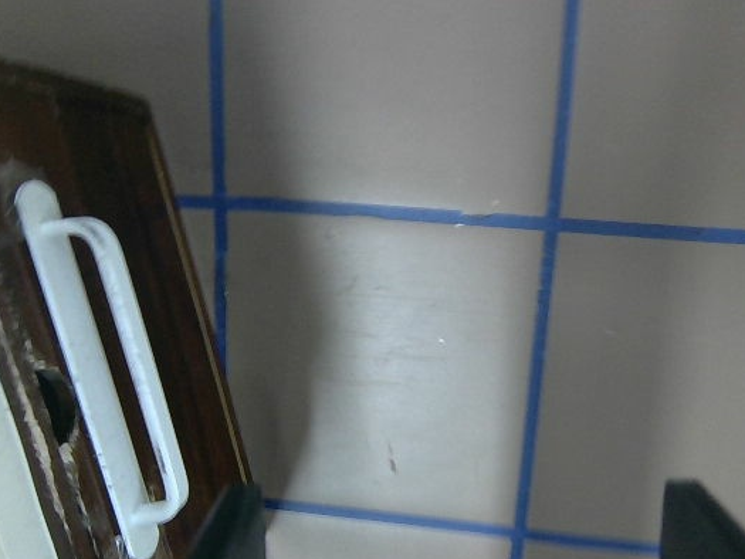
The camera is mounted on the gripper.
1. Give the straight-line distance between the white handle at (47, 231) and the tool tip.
273 mm.
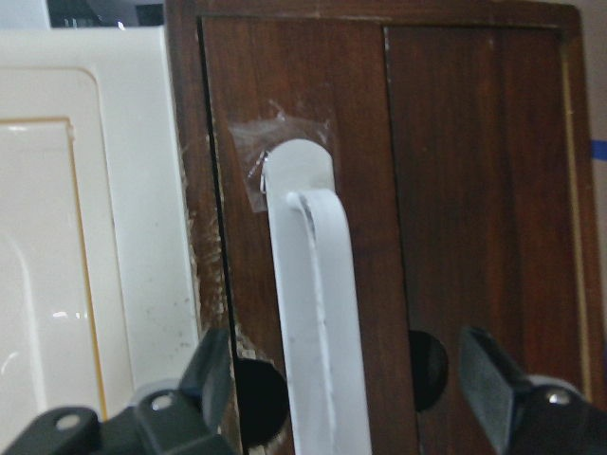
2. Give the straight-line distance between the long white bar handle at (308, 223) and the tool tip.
42 mm.
